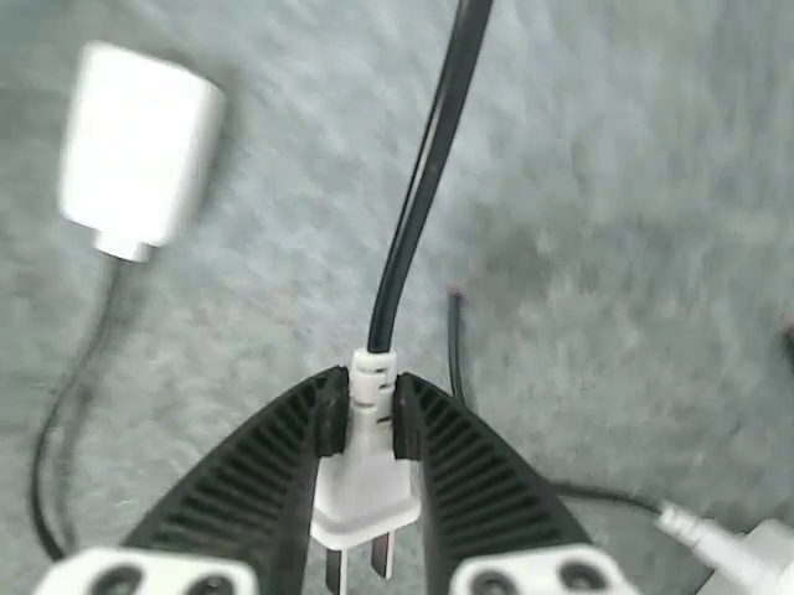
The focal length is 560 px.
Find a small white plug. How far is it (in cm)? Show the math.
Position in the image: (144, 118)
Opposite edges: (105, 250), (160, 61)
Apparent size = sqrt((160 - 105)^2 + (250 - 61)^2) = 197 px
Real size: about 5.9 cm
Depth = focal length * real size / apparent size = 560 * 5.9 / 197 = 16.8 cm
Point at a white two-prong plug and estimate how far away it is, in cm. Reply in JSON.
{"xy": [367, 490], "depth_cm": 12.8}
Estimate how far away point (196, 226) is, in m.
0.178
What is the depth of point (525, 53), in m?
0.173
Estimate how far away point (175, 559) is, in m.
0.074
